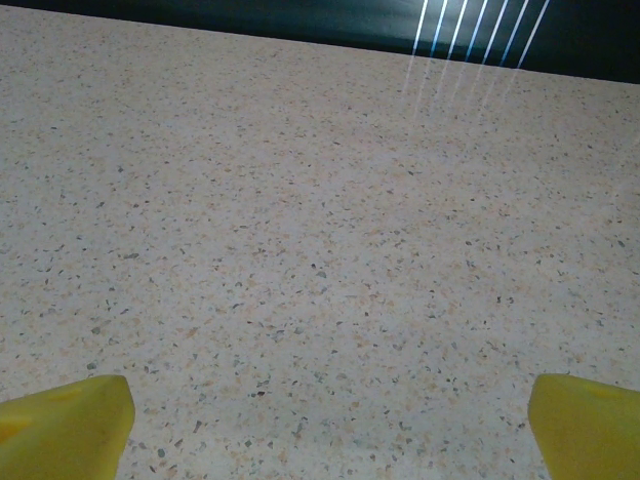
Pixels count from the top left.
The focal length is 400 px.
Prompt: What is the depth value of the point at (95, 154)?
Response: Roughly 26.5 cm.

Prompt: Estimate how far from the lens the point at (479, 198) is.
Response: Roughly 26.3 cm.

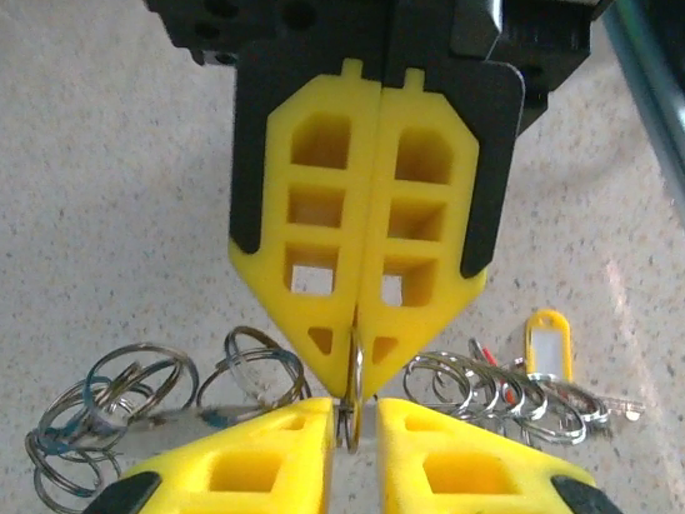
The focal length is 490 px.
Prompt: What is the depth value of the point at (185, 397)?
Response: Roughly 28.5 cm.

Prompt: Estimate how far from the lens the point at (339, 146) is.
Response: Roughly 9.4 cm.

